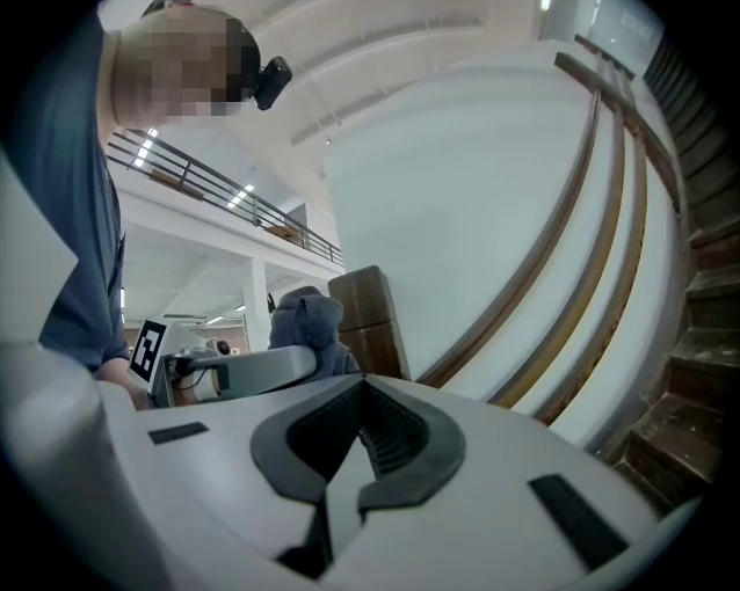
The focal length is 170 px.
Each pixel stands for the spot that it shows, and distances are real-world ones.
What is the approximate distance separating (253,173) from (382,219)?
624.6 cm

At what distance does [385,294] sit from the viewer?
0.448m

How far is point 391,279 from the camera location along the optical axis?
1.919ft

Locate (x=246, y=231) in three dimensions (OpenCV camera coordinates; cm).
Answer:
(-184.1, -95.5, 220.6)

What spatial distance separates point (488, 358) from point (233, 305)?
18.421 feet

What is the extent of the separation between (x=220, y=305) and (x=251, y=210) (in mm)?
3081

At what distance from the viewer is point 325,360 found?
13.7 cm

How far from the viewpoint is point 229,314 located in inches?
180.66

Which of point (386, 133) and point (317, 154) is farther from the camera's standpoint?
point (317, 154)

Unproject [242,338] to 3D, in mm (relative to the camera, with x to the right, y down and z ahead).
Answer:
(-4705, 1628, 5588)

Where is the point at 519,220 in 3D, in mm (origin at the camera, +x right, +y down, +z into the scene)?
(500, -249, 455)

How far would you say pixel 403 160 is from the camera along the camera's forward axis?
604mm

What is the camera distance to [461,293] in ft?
1.674

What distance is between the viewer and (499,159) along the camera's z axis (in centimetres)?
47.7

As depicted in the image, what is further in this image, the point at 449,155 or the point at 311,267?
the point at 311,267

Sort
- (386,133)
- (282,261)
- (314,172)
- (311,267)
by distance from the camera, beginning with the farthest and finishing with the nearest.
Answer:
1. (314,172)
2. (311,267)
3. (282,261)
4. (386,133)

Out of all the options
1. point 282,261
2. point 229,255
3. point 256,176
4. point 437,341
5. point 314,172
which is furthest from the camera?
point 314,172

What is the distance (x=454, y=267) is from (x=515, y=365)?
380mm

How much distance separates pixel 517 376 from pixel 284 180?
691.6 centimetres

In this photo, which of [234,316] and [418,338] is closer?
[418,338]

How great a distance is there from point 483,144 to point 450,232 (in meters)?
0.446

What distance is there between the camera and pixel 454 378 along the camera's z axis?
498mm

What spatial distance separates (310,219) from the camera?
5.311m
